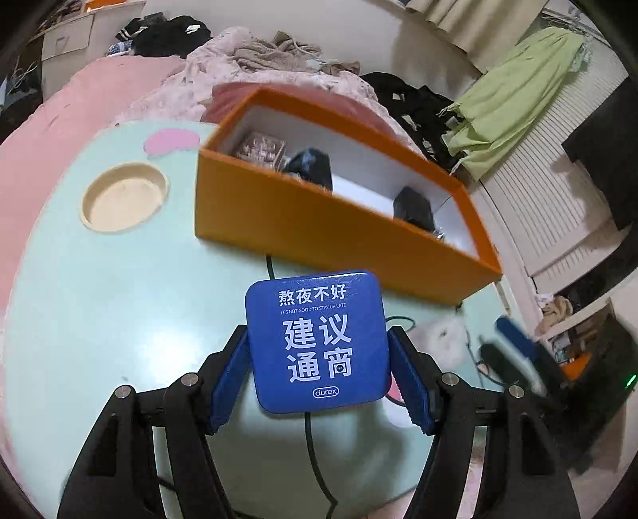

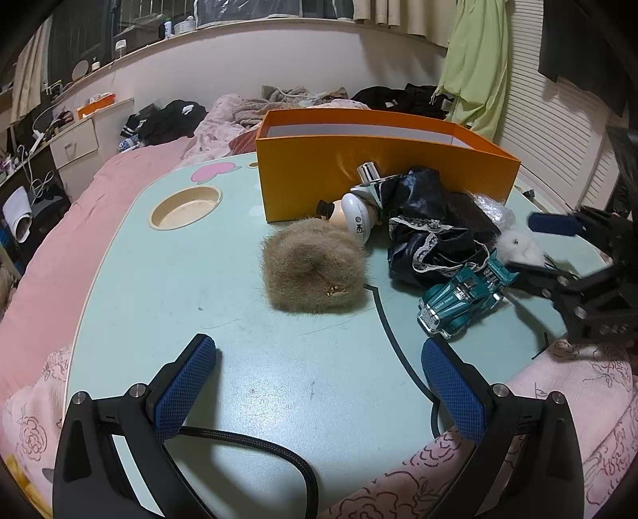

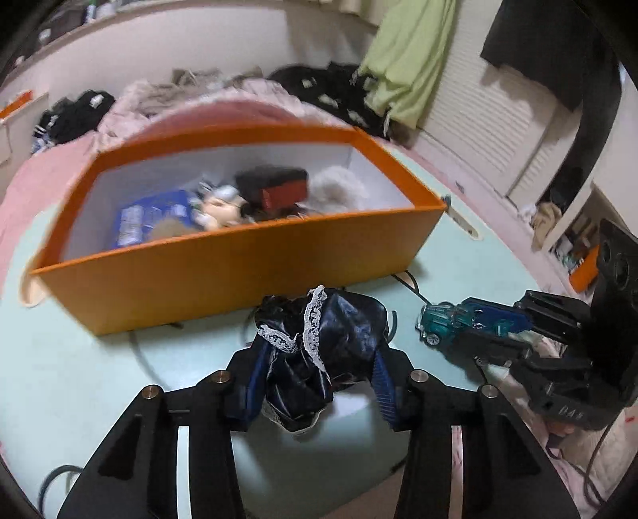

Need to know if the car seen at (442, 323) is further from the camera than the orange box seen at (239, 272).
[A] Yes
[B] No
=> [A]
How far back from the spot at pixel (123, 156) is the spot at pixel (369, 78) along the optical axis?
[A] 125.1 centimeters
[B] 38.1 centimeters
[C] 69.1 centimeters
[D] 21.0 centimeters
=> [C]
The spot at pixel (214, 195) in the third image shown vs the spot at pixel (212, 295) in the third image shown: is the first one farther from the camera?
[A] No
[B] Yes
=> [B]
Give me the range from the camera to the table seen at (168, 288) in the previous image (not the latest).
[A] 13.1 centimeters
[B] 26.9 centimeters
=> [A]
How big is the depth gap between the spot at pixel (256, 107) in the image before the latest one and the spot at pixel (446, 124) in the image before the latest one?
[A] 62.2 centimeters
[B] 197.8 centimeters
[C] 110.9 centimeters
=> [A]
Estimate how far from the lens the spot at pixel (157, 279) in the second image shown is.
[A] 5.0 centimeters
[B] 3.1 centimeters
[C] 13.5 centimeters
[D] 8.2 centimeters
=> [C]
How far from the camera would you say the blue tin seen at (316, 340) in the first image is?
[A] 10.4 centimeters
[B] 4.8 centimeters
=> [A]
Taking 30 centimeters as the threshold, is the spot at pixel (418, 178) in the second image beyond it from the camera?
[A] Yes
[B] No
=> [B]
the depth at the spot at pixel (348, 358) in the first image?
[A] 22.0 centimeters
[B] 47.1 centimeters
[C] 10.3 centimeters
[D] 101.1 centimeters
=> [C]
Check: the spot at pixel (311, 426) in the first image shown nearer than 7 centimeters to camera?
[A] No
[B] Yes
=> [A]
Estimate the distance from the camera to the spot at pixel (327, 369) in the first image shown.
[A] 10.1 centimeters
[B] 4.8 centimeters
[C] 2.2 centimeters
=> [A]
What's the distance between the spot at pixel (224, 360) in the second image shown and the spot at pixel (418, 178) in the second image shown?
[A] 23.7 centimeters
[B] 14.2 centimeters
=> [B]
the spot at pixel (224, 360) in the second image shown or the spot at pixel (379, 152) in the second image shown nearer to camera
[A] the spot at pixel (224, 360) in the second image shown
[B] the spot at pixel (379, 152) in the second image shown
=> [A]
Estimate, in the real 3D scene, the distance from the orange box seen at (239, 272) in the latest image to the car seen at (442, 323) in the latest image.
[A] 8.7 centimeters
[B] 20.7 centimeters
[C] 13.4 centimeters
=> [C]
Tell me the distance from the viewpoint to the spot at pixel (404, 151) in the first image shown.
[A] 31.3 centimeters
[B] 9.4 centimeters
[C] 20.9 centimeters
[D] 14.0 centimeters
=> [C]
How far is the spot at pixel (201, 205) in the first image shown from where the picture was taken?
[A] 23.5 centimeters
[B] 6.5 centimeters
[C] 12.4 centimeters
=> [C]
